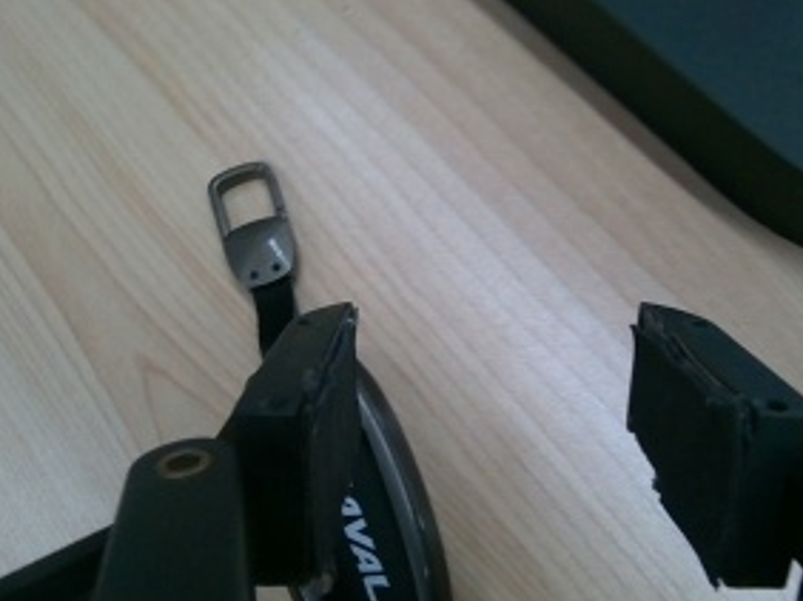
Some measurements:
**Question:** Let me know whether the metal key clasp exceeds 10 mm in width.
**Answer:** Yep.

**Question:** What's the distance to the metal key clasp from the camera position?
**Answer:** 182 mm.

